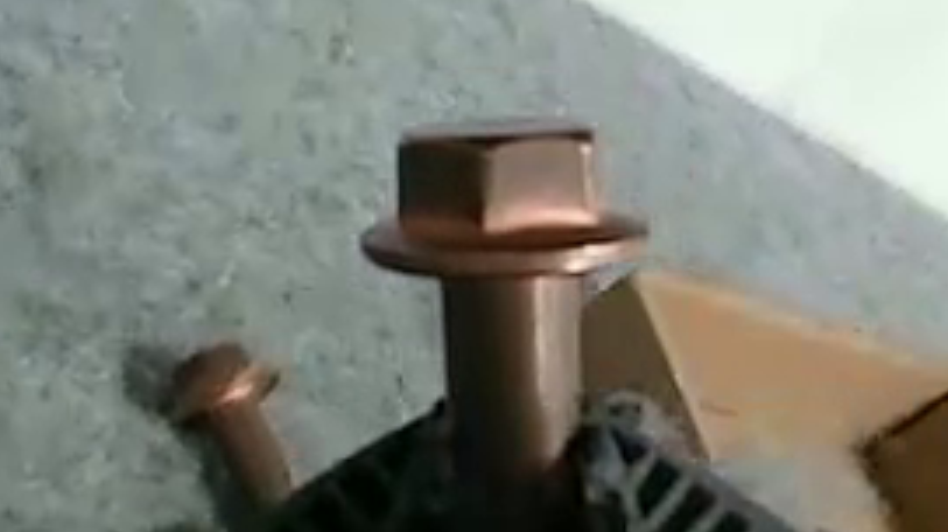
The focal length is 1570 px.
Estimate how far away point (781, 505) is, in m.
0.41
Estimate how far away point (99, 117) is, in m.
0.32
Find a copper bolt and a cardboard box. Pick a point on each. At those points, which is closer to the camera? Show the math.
Copper bolt: pixel (225, 383), depth ~ 27.2 cm
Cardboard box: pixel (914, 495), depth ~ 45.2 cm
Depths: 27.2 < 45.2
Answer: copper bolt
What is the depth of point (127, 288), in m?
0.29
